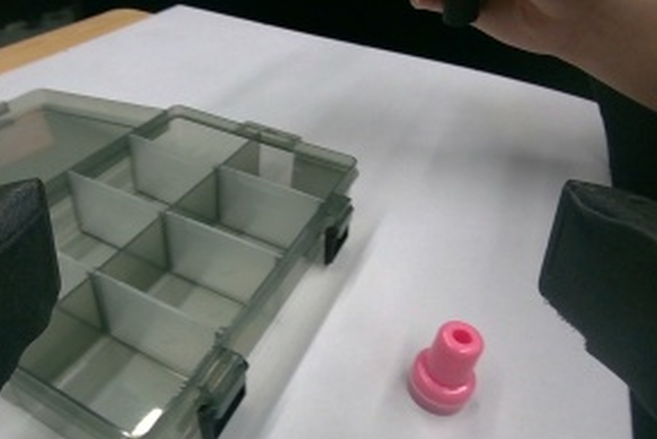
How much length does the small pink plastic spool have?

Best guess, 40 mm.

